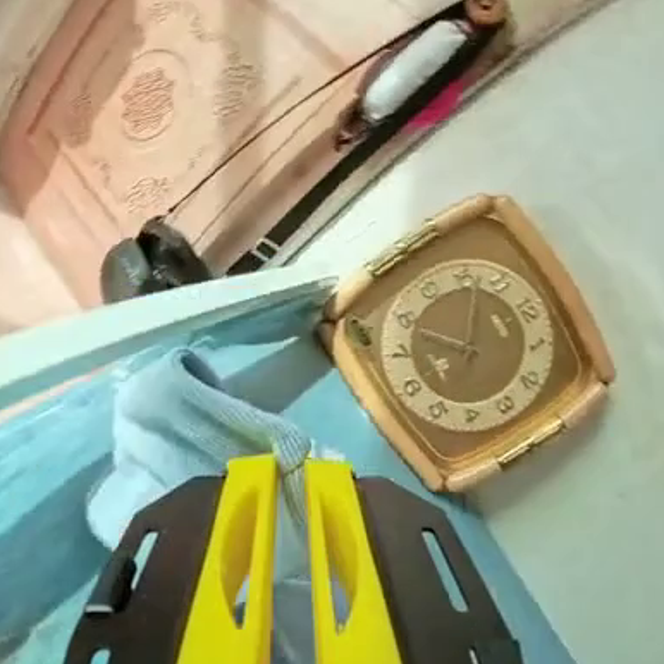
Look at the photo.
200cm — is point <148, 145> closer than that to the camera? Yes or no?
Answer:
yes
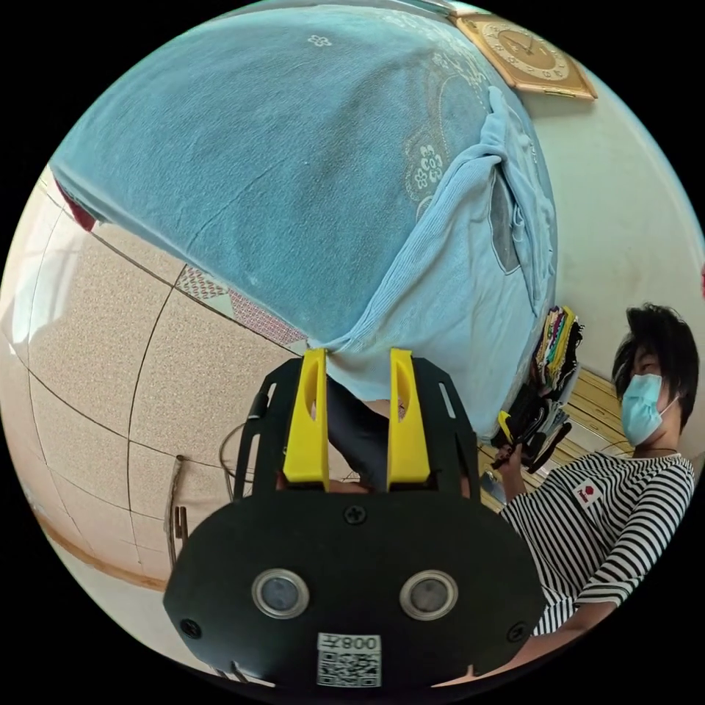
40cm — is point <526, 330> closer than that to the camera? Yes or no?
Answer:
no
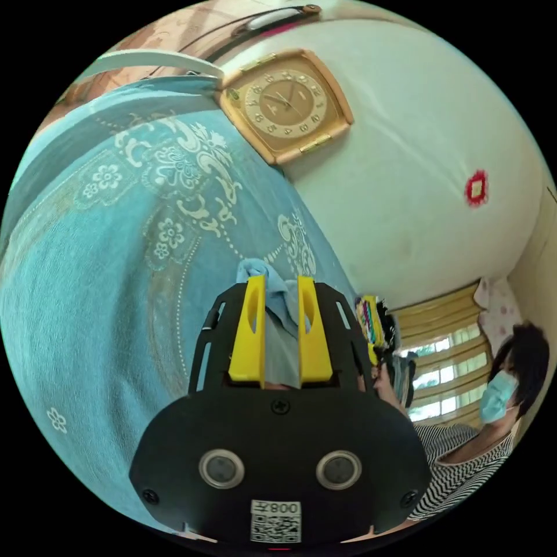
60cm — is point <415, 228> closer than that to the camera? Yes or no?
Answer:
no
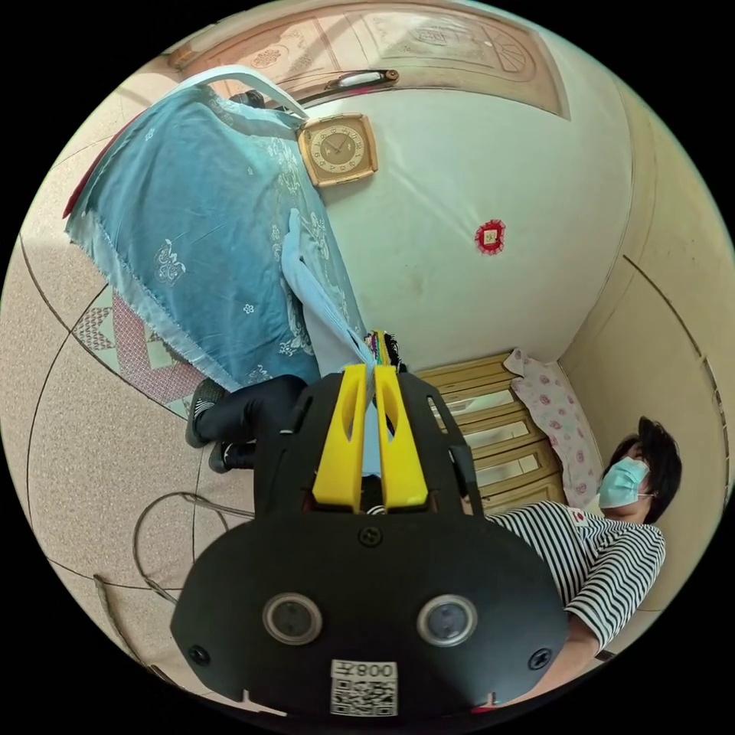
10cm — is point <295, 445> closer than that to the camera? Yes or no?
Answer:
yes
